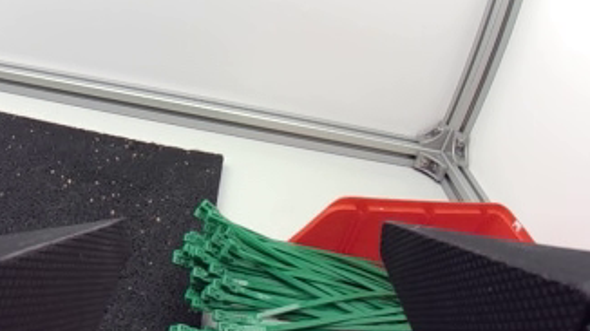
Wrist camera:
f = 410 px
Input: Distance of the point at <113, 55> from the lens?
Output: 0.580 m
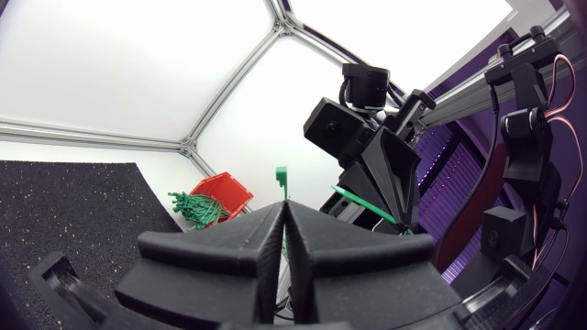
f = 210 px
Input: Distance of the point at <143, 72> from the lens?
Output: 0.502 m
